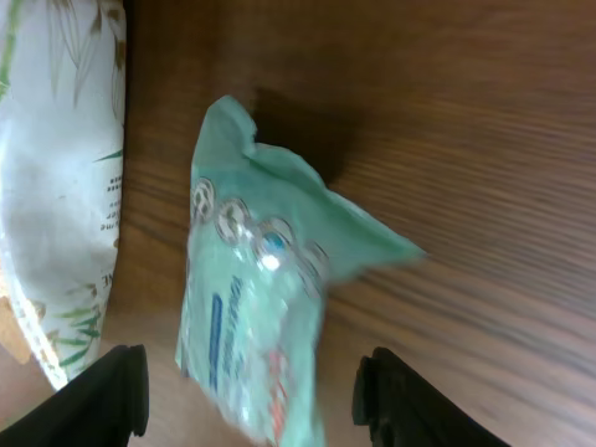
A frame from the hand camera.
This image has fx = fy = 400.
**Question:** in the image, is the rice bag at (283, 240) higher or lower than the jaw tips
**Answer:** higher

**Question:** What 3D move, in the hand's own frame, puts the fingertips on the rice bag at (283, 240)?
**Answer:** right 10 mm / up 22 mm / forward 24 mm

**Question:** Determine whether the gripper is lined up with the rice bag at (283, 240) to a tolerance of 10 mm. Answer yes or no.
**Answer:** no

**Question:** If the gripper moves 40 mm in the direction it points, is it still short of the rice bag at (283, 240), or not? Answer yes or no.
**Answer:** no

